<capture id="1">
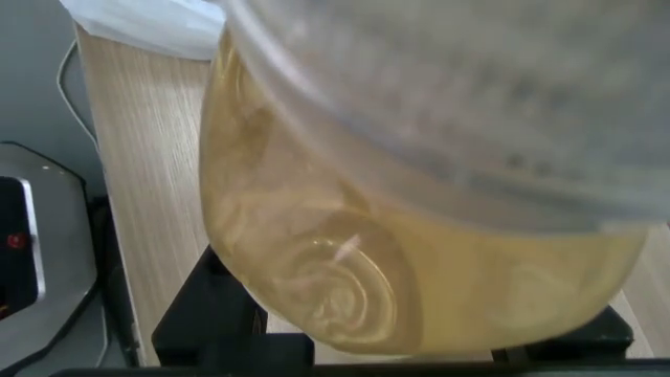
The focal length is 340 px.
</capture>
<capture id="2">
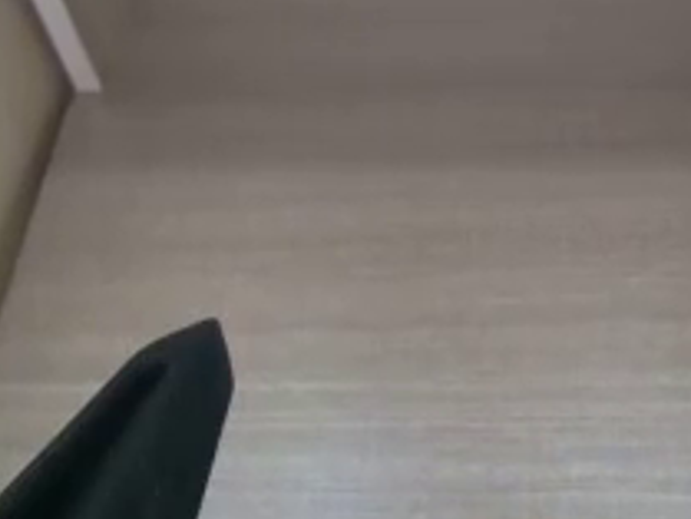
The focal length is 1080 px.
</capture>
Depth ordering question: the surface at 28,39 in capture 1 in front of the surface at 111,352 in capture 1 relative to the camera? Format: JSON {"estimate": false}
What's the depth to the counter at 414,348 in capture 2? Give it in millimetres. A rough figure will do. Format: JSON {"estimate_mm": 513}
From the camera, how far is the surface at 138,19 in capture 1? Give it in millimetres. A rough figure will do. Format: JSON {"estimate_mm": 370}
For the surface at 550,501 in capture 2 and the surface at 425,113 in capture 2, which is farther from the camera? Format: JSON {"estimate": "surface at 425,113 in capture 2"}
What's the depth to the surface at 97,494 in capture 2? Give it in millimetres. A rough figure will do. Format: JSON {"estimate_mm": 103}
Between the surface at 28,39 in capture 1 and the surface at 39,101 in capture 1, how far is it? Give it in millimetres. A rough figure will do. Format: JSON {"estimate_mm": 205}
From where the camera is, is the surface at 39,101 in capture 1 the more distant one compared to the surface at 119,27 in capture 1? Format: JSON {"estimate": true}
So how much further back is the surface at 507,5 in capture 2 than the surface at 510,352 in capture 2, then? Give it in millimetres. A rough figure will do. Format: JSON {"estimate_mm": 166}
